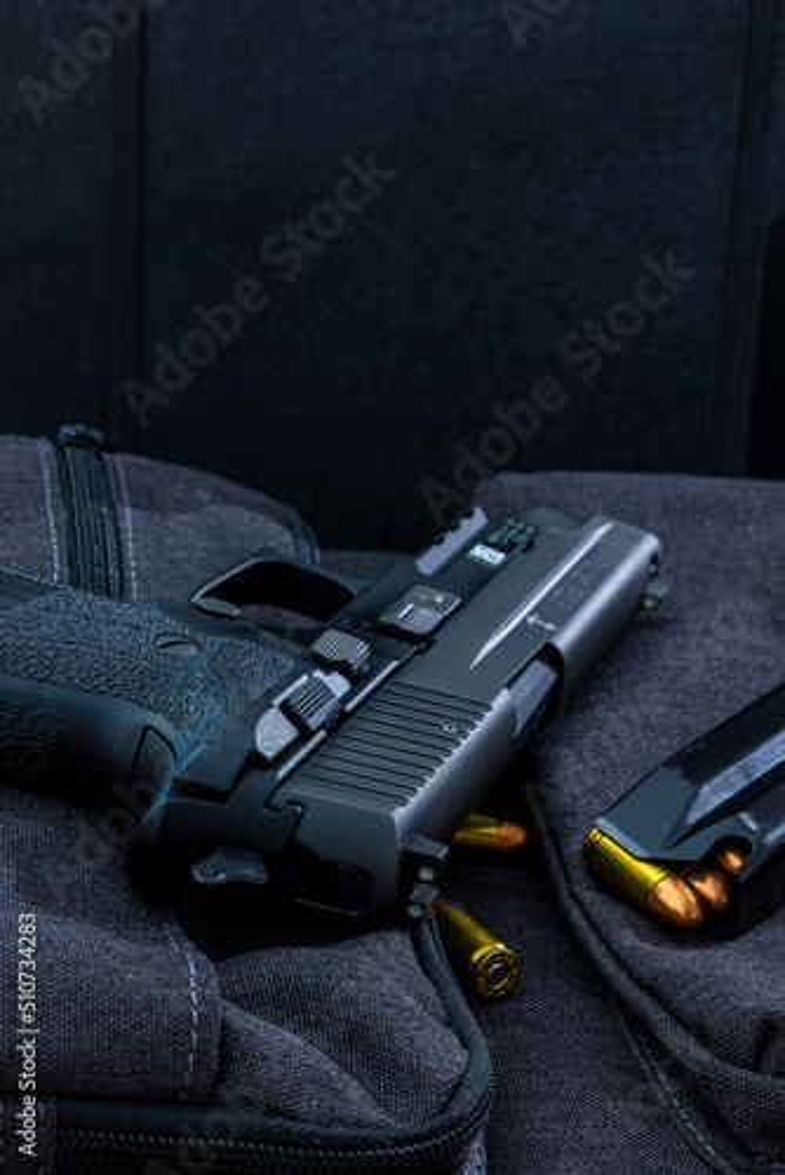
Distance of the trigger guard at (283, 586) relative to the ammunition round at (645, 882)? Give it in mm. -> roughly 118 mm
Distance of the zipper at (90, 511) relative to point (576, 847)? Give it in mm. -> roughly 150 mm
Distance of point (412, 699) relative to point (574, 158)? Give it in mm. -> roughly 286 mm
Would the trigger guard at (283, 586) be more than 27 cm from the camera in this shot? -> yes
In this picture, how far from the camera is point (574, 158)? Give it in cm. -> The camera is 65.2 cm from point (574, 158).
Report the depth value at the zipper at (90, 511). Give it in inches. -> 19.4 in, roughly.
